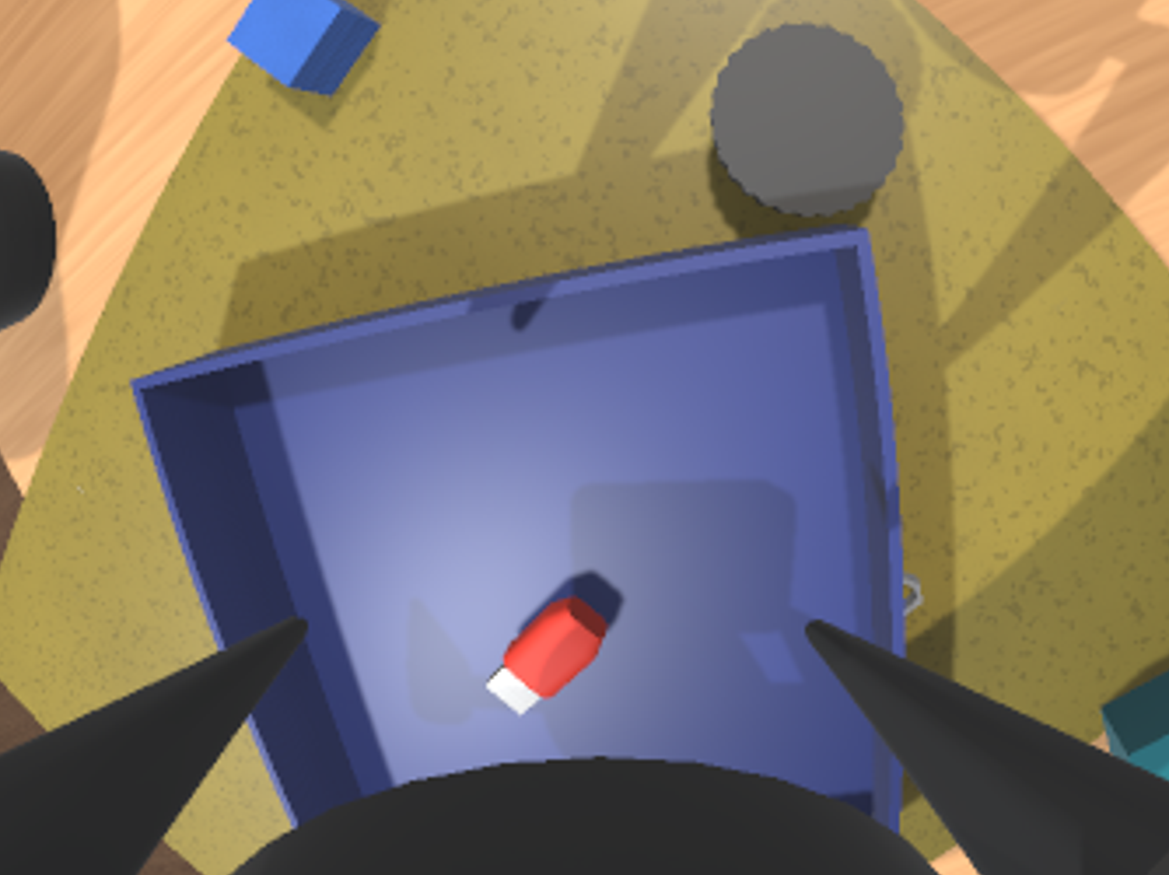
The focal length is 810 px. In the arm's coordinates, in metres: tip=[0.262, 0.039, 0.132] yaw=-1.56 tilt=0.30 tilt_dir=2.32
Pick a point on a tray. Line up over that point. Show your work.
Tray: at (547, 495)
Spot straight below the gripper: (609, 511)
Gap right in the picture ≈ -0.017 m
Gap up in the picture ≈ 0.003 m
Picture right, in the arm's axes = (cos(yaw), sin(yaw)) = (cos(-1.56), sin(-1.56)) = (0.011, -1.000)
Picture up, in the arm's axes = (-sin(yaw), cos(yaw)) = (1.000, 0.011)
Move = gap right * picture right + gap up * picture up = -0.017 * (0.011, -1.000) + 0.003 * (1.000, 0.011) = (0.003, 0.017) m
New position = tip + move = (0.262, 0.039) + (0.003, 0.017) = (0.265, 0.056) m
Distance to move = sqrt(0.003^2 + 0.017^2) = 0.017 m
Lined up to begin with (within 0.02 m)? 0.017 < 0.02, so yes
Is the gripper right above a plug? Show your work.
Plug: at (547, 652)
Spot straight below the gripper: (609, 511)
Gap right in the picture ≈ -0.012 m
Gap up in the picture ≈ -0.036 m
Picture right, in the arm's axes = (cos(yaw), sin(yaw)) = (cos(-1.56), sin(-1.56)) = (0.011, -1.000)
Picture up, in the arm's axes = (-sin(yaw), cos(yaw)) = (1.000, 0.011)
Move = gap right * picture right + gap up * picture up = -0.012 * (0.011, -1.000) + (-0.036) * (1.000, 0.011) = (-0.036, 0.012) m
New position = tip + move = (0.262, 0.039) + (-0.036, 0.012) = (0.226, 0.051) m
Distance to move = sqrt((-0.036)^2 + 0.012^2) = 0.038 m
Lined up (within 0.02 m)? 0.038 >= 0.02, so no
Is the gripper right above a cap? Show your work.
Cap: at (806, 120)
Spot straight below the gripper: (609, 511)
Gap right in the picture ≈ 0.042 m
Gap up in the picture ≈ 0.097 m
Picture right, in the arm's axes = (cos(yaw), sin(yaw)) = (cos(-1.56), sin(-1.56)) = (0.011, -1.000)
Picture up, in the arm's axes = (-sin(yaw), cos(yaw)) = (1.000, 0.011)
Move = gap right * picture right + gap up * picture up = 0.042 * (0.011, -1.000) + 0.097 * (1.000, 0.011) = (0.097, -0.041) m
New position = tip + move = (0.262, 0.039) + (0.097, -0.041) = (0.359, -0.002) m
Distance to move = sqrt(0.097^2 + (-0.041)^2) = 0.105 m
Lined up (within 0.02 m)? 0.105 >= 0.02, so no
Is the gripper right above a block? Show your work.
Block: at (302, 33)
Spot straight below the gripper: (609, 511)
Gap right in the picture ≈ -0.071 m
Gap up in the picture ≈ 0.121 m
Picture right, in the arm's axes = (cos(yaw), sin(yaw)) = (cos(-1.56), sin(-1.56)) = (0.011, -1.000)
Picture up, in the arm's axes = (-sin(yaw), cos(yaw)) = (1.000, 0.011)
Move = gap right * picture right + gap up * picture up = -0.071 * (0.011, -1.000) + 0.121 * (1.000, 0.011) = (0.120, 0.072) m
New position = tip + move = (0.262, 0.039) + (0.120, 0.072) = (0.382, 0.111) m
Distance to move = sqrt(0.120^2 + 0.072^2) = 0.140 m
Lined up (within 0.02 m)? 0.140 >= 0.02, so no
